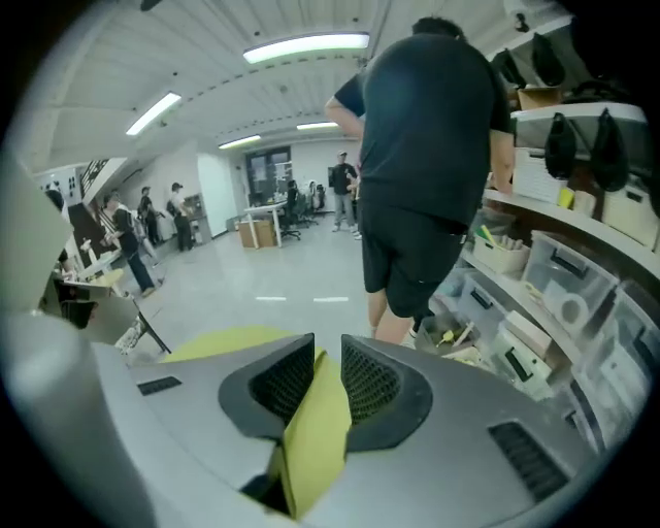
Operator: Answer this for the image: the spot at pixel (278, 253) closer to the camera than the spot at pixel (221, 345)? Reply YES or NO.
Robot: NO
Operator: Distance of the spot at pixel (356, 281) from the lens? Report lengths in m. Reply in plain English.
Robot: Estimated at 1.72 m.
Operator: whats closer to the camera the spot at pixel (231, 220) or the spot at pixel (349, 228)
Reply in plain English.
Robot: I'd say the spot at pixel (349, 228).
Operator: Which is closer to where the photo was taken from, the spot at pixel (227, 285) or the spot at pixel (302, 306)? Reply in plain English.
Robot: The spot at pixel (302, 306), it seems.
Operator: Distance, the spot at pixel (227, 285) to the spot at pixel (356, 281)? Report lengths in m. Reply in plain English.
Robot: Straight line: 1.59 m.
